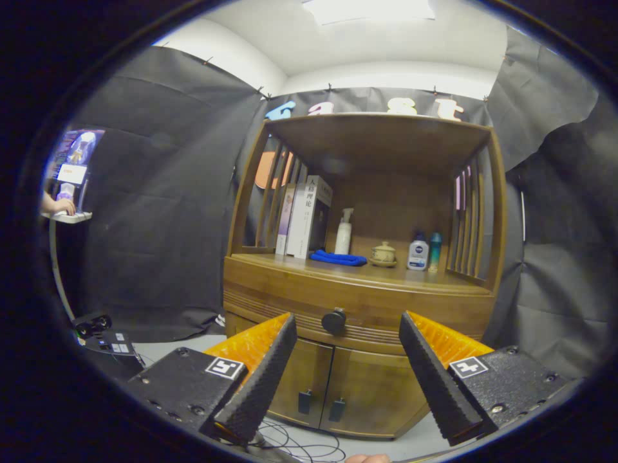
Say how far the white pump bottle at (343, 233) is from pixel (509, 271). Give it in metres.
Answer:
0.780
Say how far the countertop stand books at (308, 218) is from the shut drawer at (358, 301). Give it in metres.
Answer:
0.322
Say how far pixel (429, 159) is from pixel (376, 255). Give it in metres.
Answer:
0.362
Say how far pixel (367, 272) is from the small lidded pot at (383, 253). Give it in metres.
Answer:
0.168
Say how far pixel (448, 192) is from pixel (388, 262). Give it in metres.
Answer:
0.346
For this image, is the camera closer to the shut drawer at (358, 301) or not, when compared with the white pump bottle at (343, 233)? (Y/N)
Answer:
Y.
